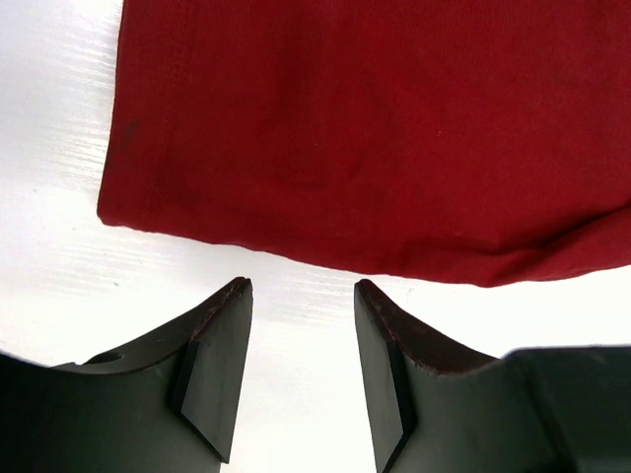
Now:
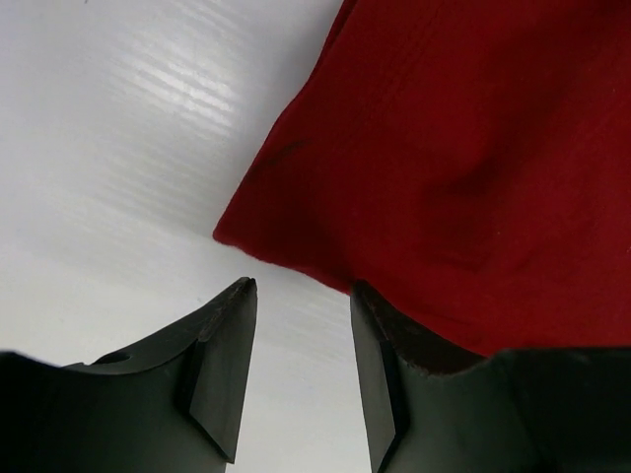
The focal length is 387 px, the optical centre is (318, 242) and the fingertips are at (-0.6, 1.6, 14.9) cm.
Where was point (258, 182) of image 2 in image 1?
[118, 168]
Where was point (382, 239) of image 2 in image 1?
[241, 185]
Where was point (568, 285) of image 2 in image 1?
[404, 176]
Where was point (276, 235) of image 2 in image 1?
[151, 207]
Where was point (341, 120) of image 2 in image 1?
[157, 92]
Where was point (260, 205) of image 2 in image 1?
[127, 184]
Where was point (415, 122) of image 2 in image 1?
[214, 76]
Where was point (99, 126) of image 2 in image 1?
out of view
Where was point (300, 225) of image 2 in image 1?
[167, 192]
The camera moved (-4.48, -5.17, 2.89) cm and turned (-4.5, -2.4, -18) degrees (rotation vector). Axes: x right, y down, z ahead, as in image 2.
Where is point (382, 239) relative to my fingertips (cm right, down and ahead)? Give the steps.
In image 1: (241, 185)
Lens distortion: small
Corrected for the turn = (241, 185) rotated by (4.5, 2.4, 18) degrees = (283, 136)
Shift in y = 136 - 239 = -103 px
Pixels from centre = 136 - 242 = -106 px
Depth = (focal length * move down - pixels from centre * move ahead) / shift = (387 * (-5.17) - (-106) * 2.89) / (-103) = (-2000.79 - (-306.34)) / (-103) = -1694.45 / (-103) = 16.5 cm
Right of the camera = (x - centre x) * depth / focal length = (382 - 318) * 16.5 / 387 = 2.7 cm
Down from the camera = (y - centre y) * depth / focal length = (239 - 242) * 16.5 / 387 = -0.1 cm
From the fingertips = (right, down, depth) - fingertips = (2.7, -0.1, 16.5) - (-0.6, 1.6, 14.9) = (3.3, -1.7, 1.6) cm
Between the fingers? no
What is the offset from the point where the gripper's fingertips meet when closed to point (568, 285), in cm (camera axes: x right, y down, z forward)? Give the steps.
In image 1: (404, 176)
Lens distortion: small
Corrected for the turn = (404, 176) rotated by (4.5, 2.4, 18) degrees = (444, 177)
Shift in x = 444 - 568 = -124 px
Pixels from centre = 444 - 318 = 126 px
Depth = (focal length * move right - pixels from centre * move ahead) / shift = (387 * (-4.48) - 126 * 2.89) / (-124) = (-1733.76 - 364.14) / (-124) = -2097.9 / (-124) = 16.9 cm
Right of the camera ~ 11.1 cm
Down from the camera ~ 1.9 cm
From the fingertips = (right, down, depth) - fingertips = (11.1, 1.9, 16.9) - (-0.6, 1.6, 14.9) = (11.7, 0.3, 2.0) cm
Between the fingers? no
